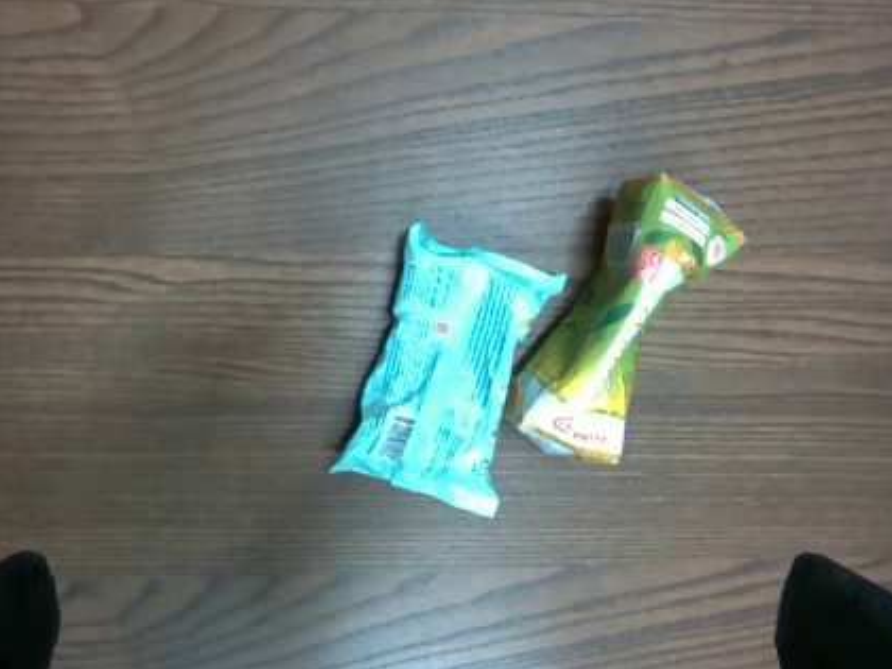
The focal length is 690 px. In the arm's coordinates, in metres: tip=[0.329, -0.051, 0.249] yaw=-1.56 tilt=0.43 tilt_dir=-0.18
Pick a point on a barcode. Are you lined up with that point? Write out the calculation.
Barcode: pixel (400, 430)
Spot straight below the gripper: (359, 401)
Error right in the image: about 0.019 m
Error up in the image: about -0.012 m
Image right, in the arm's axes = (cos(yaw), sin(yaw)) = (cos(-1.56), sin(-1.56)) = (0.011, -1.000)
Image up, in the arm's axes = (-sin(yaw), cos(yaw)) = (1.000, 0.011)
Move = error right * image right + error up * image up = 0.019 * (0.011, -1.000) + (-0.012) * (1.000, 0.011) = (-0.012, -0.019) m
New position = tip + move = (0.329, -0.051) + (-0.012, -0.019) = (0.317, -0.070) m
Length of the move = sqrt((-0.012)^2 + (-0.019)^2) = 0.022 m
Lined up (within 0.02 m)? 0.022 >= 0.02, so no
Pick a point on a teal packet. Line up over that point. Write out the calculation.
Teal packet: pixel (472, 296)
Spot straight below the gripper: (359, 401)
Error right in the image: about 0.052 m
Error up in the image: about 0.051 m
Image right, in the arm's axes = (cos(yaw), sin(yaw)) = (cos(-1.56), sin(-1.56)) = (0.011, -1.000)
Image up, in the arm's axes = (-sin(yaw), cos(yaw)) = (1.000, 0.011)
Move = error right * image right + error up * image up = 0.052 * (0.011, -1.000) + 0.051 * (1.000, 0.011) = (0.052, -0.051) m
New position = tip + move = (0.329, -0.051) + (0.052, -0.051) = (0.381, -0.102) m
Length of the move = sqrt(0.052^2 + (-0.051)^2) = 0.073 m
Lined up already (within 0.02 m)? 0.073 >= 0.02, so no
